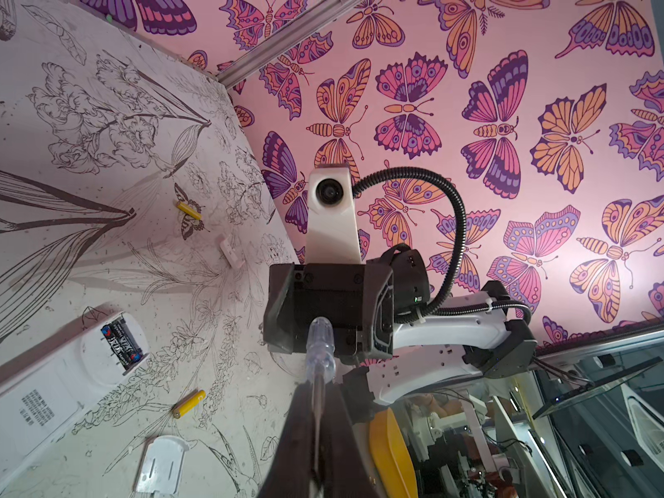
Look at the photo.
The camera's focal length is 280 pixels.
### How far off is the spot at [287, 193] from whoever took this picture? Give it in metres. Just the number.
0.837

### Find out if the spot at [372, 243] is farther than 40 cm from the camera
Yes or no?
yes

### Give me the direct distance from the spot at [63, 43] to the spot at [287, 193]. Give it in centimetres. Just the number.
55.6

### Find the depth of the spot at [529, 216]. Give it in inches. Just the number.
29.6

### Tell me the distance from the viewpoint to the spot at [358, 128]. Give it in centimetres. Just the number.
76.3

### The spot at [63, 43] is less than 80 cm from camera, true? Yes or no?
yes

